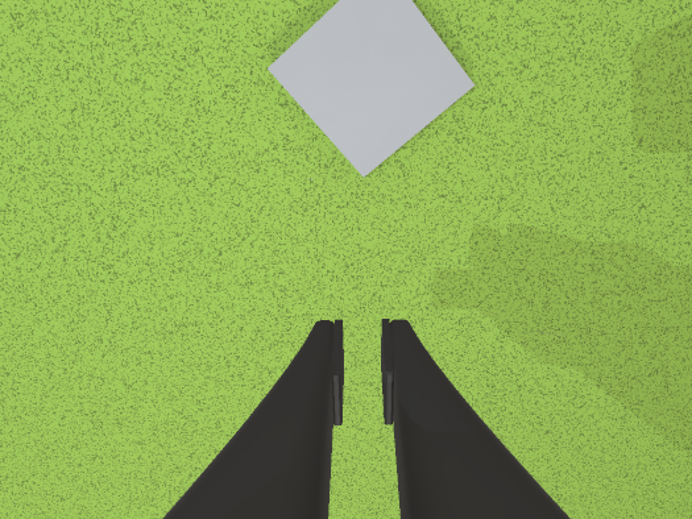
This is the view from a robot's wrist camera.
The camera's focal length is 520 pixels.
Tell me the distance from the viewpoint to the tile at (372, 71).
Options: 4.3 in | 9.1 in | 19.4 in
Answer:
9.1 in
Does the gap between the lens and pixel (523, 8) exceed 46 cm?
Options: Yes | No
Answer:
No
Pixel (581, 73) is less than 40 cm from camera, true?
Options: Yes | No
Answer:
Yes
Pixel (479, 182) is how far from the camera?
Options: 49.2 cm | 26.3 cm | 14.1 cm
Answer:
26.3 cm
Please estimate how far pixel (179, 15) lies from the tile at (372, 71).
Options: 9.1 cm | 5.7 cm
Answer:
9.1 cm
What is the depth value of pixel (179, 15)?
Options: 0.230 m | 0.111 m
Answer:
0.230 m
